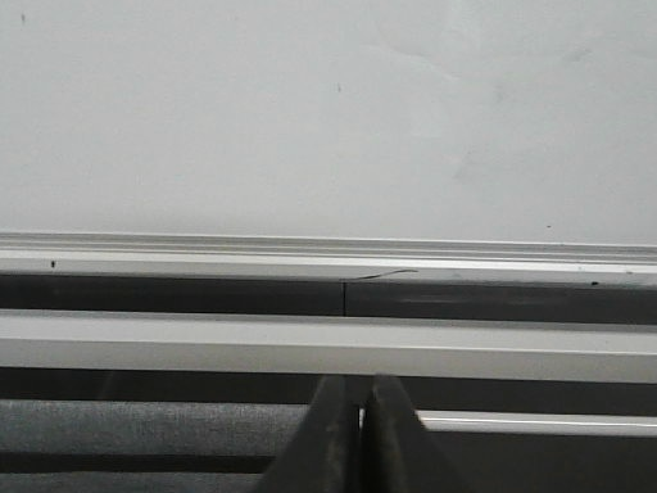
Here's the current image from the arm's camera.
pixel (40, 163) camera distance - 25.1 centimetres
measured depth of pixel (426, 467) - 8.1 centimetres
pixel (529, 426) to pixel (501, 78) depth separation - 10.8 centimetres
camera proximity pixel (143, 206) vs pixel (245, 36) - pixel (245, 36)
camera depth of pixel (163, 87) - 23.0 centimetres
